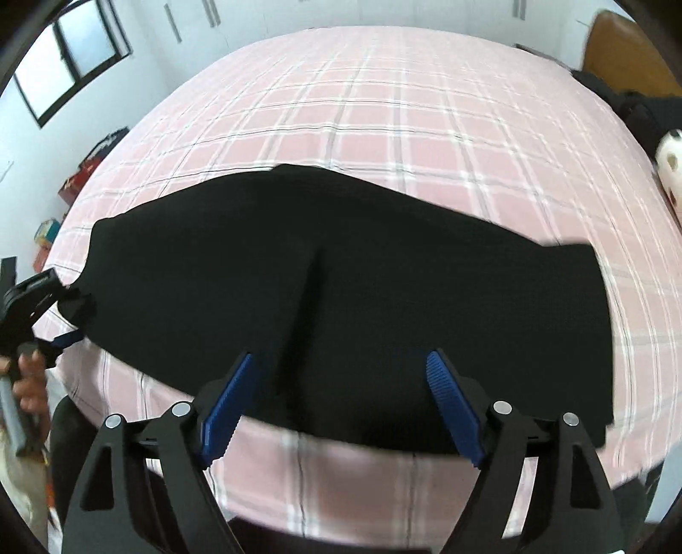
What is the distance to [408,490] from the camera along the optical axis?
15.2cm

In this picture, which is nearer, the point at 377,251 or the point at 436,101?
the point at 377,251

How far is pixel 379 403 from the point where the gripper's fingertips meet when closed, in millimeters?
66

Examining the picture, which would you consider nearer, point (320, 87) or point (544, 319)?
point (544, 319)

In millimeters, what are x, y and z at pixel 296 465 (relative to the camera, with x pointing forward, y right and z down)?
(168, -37, 135)

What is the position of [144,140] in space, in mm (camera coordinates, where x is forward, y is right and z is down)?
(459, -516, -380)

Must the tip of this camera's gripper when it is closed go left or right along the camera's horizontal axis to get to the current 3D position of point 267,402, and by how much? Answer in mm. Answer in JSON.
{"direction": "left", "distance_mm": 60}

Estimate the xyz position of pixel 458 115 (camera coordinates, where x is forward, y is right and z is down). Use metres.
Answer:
(0.338, 0.185, -0.282)

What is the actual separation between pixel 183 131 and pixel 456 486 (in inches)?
27.67

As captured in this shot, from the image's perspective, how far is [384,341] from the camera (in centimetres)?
19.0

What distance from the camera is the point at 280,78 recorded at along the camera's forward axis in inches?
18.57

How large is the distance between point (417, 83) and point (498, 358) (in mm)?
516

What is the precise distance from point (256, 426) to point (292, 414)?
35mm

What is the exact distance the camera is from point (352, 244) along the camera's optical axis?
0.225m

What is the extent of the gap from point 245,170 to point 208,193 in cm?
7.1

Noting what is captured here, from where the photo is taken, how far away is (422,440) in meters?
0.162

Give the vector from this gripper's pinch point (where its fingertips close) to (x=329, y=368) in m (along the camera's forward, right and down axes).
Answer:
(0.057, -0.013, 0.021)

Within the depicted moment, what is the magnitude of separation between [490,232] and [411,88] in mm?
364

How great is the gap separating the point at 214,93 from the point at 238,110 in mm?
242

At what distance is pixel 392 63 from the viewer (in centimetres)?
46.5

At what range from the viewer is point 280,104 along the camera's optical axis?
0.393 m

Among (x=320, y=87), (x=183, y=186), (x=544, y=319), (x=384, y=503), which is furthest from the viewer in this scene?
(x=320, y=87)

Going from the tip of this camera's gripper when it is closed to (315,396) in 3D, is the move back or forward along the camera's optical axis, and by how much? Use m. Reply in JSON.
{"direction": "forward", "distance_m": 0.052}

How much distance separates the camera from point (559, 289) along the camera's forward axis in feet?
0.623

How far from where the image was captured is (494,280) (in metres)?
0.202

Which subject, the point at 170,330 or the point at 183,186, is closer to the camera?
the point at 170,330

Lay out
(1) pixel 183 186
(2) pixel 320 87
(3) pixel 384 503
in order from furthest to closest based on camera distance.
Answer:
(2) pixel 320 87 > (1) pixel 183 186 > (3) pixel 384 503
